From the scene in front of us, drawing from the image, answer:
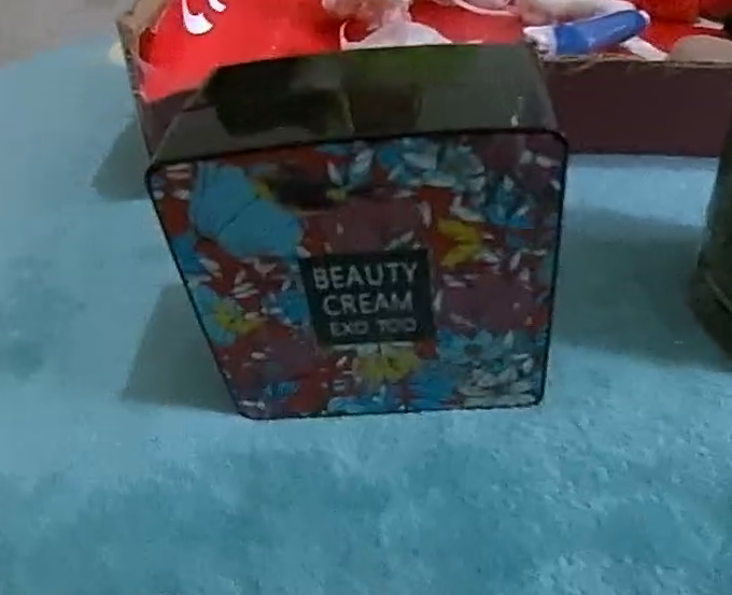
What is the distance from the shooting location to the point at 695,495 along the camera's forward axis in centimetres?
11.4

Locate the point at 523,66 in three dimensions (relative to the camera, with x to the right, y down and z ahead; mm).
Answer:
(27, -43, 114)

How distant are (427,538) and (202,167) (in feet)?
0.25

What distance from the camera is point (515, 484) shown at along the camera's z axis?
0.12 metres

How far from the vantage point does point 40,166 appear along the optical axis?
26.9 cm

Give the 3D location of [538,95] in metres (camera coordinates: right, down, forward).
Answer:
(0.028, -0.035, 0.105)

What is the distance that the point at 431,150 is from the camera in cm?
9.8

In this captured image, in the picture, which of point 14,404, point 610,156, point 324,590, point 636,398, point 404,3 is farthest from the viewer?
point 404,3

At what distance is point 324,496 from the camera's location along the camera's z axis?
12.6 cm

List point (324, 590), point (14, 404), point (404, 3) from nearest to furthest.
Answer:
point (324, 590) → point (14, 404) → point (404, 3)

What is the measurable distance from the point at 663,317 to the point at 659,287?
1.2 cm

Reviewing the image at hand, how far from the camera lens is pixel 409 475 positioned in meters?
0.13

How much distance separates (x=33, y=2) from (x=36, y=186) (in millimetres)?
1307

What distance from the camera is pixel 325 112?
0.11 meters

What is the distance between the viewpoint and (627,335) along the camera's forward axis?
150 mm

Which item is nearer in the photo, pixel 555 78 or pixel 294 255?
pixel 294 255

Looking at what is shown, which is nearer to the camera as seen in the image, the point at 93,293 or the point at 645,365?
the point at 645,365

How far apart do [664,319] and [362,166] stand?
0.09 m

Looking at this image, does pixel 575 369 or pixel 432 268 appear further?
pixel 575 369

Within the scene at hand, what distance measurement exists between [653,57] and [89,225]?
251mm

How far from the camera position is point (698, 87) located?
18.2cm

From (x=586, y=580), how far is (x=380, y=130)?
0.08m

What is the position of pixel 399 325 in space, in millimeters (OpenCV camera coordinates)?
(6, 5, 123)
